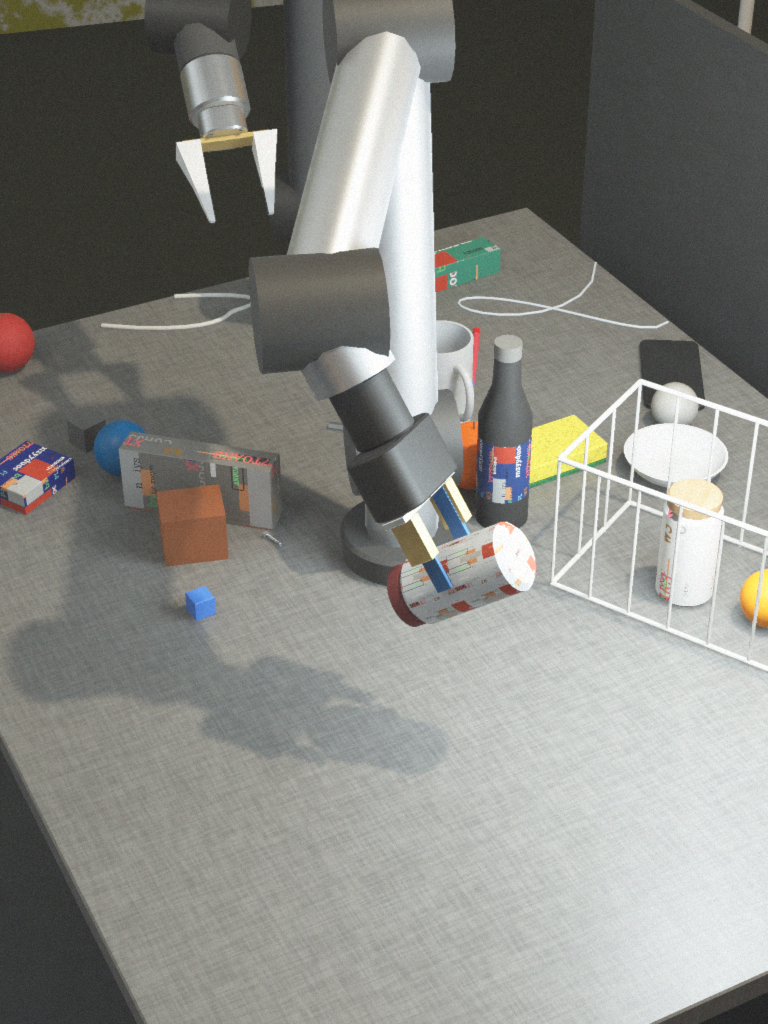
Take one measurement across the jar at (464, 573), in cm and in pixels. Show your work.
Physical span ~ 13.9 cm
Edge pixels: (390, 602), (531, 549)
Span in pixels = sqrt((531 - 390)**2 + (602 - 549)**2) = 151 px
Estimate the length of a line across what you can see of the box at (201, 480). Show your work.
Physical span ~ 18.4 cm
Edge pixels: (121, 468), (281, 493)
Span in pixels = sqrt((281 - 121)**2 + (493 - 468)**2) = 162 px
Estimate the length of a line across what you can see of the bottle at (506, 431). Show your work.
Physical span ~ 5.8 cm
Edge pixels: (478, 430), (531, 433)
Span in pixels = sqrt((531 - 478)**2 + (433 - 430)**2) = 53 px
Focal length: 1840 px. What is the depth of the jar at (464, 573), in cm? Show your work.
Distance from the camera = focal length * physical span / span in pixels = 1840 * 13.9 / 151 = 169.4 cm
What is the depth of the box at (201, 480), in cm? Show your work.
Distance from the camera = focal length * physical span / span in pixels = 1840 * 18.4 / 162 = 209.0 cm
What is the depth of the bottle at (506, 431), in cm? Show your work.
Distance from the camera = focal length * physical span / span in pixels = 1840 * 5.8 / 53 = 201.4 cm
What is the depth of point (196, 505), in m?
2.014
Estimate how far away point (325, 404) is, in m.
2.286
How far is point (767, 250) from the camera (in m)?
2.382
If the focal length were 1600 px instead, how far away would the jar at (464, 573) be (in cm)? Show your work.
Distance from the camera = focal length * physical span / span in pixels = 1600 * 13.9 / 151 = 147.3 cm
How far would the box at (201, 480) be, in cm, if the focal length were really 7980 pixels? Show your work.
Distance from the camera = focal length * physical span / span in pixels = 7980 * 18.4 / 162 = 906.4 cm
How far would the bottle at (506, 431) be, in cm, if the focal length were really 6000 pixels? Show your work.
Distance from the camera = focal length * physical span / span in pixels = 6000 * 5.8 / 53 = 656.6 cm
